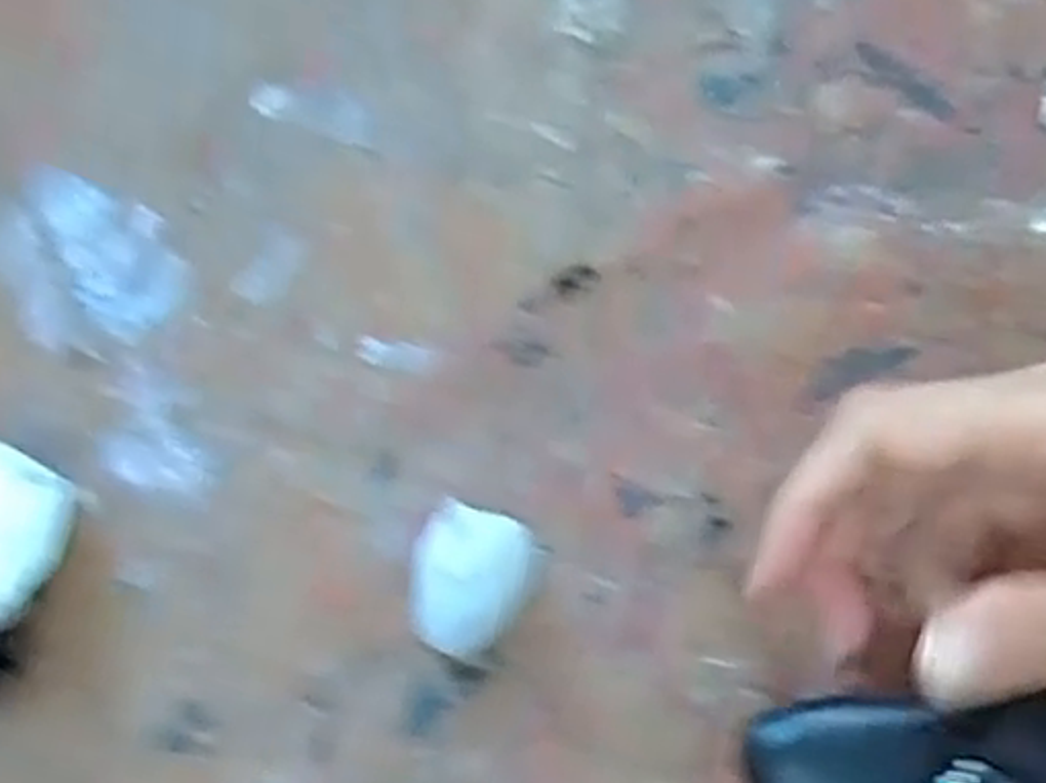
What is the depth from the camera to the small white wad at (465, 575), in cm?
35.4
